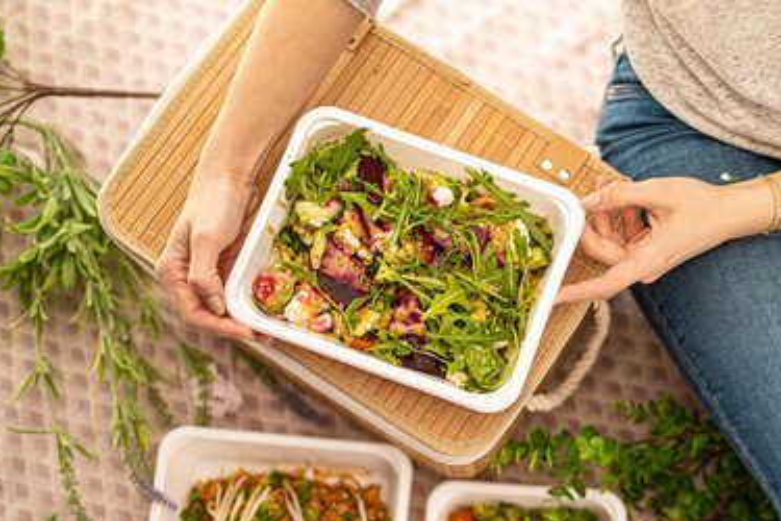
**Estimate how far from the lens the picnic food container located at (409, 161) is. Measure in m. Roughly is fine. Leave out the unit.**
1.03

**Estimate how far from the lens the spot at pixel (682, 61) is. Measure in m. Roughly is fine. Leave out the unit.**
1.05

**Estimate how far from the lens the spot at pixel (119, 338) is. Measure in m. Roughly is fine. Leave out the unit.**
1.24

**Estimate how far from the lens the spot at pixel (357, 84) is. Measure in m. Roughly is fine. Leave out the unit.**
1.07

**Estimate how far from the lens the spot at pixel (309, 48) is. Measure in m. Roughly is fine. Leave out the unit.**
0.98

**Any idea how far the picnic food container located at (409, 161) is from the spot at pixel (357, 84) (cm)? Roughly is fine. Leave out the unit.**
8

